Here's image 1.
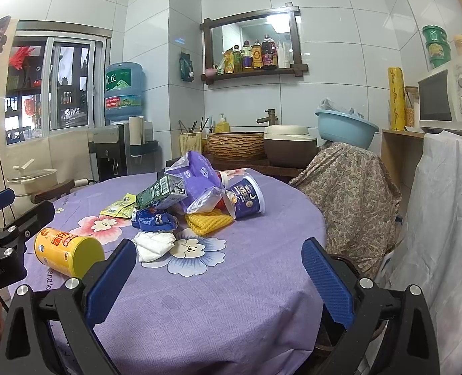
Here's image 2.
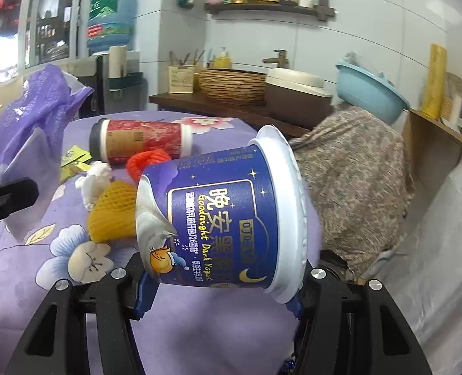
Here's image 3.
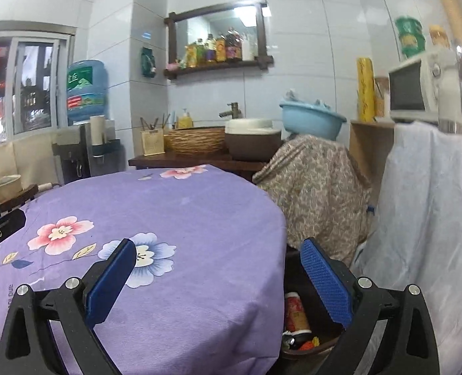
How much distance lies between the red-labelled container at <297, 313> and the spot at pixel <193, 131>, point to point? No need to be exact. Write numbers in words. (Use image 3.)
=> Eighty-seven centimetres.
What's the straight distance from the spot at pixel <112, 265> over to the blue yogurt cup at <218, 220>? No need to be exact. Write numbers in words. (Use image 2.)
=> Eighteen centimetres.
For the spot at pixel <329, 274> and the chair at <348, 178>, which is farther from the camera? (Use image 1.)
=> The chair at <348, 178>.
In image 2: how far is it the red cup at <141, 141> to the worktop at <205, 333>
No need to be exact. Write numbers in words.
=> Twenty-nine centimetres.
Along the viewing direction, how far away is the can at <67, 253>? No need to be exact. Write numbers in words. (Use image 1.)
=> Nineteen centimetres.
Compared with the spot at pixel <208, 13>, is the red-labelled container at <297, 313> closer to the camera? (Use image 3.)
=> Yes.
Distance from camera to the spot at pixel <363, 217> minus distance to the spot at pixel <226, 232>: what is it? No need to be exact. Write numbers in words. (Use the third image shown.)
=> Forty-six centimetres.
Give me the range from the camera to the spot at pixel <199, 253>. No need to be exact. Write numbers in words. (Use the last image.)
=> Thirty centimetres.
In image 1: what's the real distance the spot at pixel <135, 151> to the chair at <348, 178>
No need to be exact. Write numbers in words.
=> One hundred nine centimetres.
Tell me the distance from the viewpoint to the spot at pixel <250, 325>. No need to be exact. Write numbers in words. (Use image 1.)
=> Eighteen centimetres.
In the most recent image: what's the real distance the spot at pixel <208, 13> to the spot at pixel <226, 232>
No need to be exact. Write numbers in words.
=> One hundred fifty centimetres.
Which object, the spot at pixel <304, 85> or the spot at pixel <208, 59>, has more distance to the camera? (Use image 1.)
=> The spot at pixel <208, 59>.
